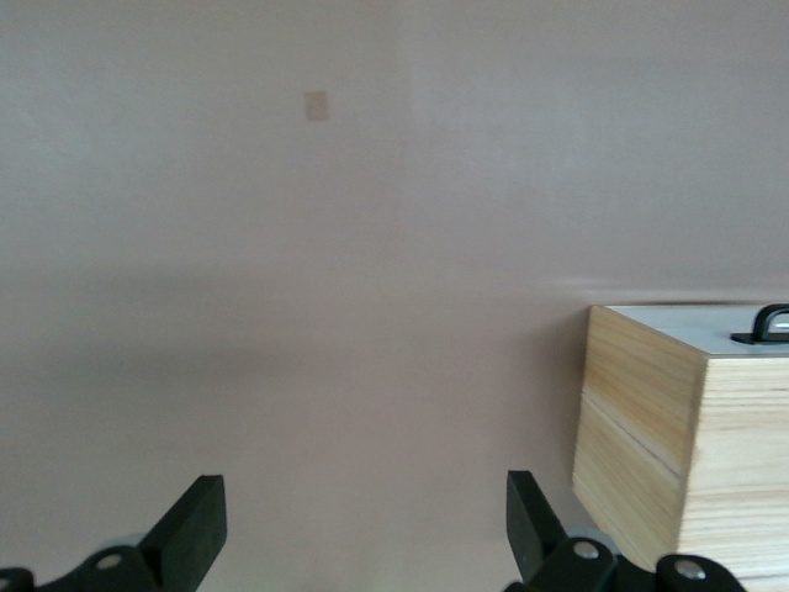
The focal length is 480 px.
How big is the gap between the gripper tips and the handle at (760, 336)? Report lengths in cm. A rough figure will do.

43 centimeters

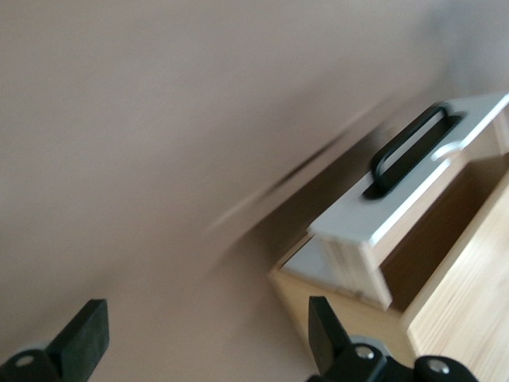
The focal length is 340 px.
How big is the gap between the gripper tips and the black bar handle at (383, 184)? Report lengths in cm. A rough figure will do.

27 centimeters

